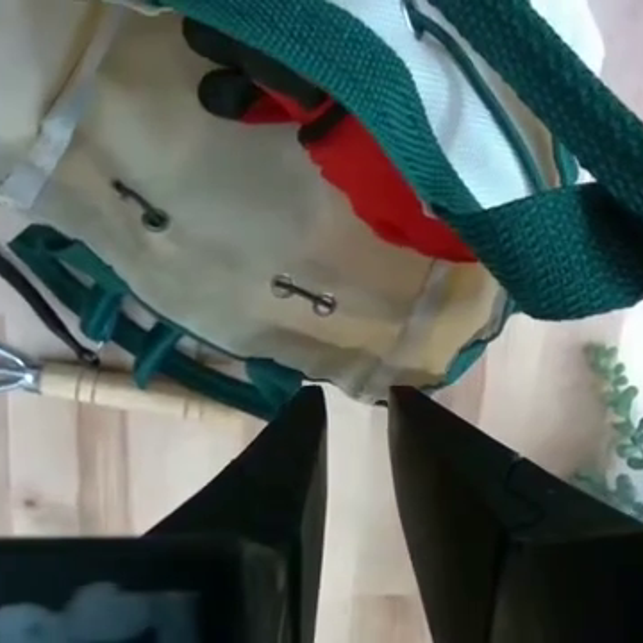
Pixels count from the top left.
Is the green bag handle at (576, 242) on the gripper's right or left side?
Right
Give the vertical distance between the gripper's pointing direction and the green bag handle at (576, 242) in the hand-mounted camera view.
35 millimetres up
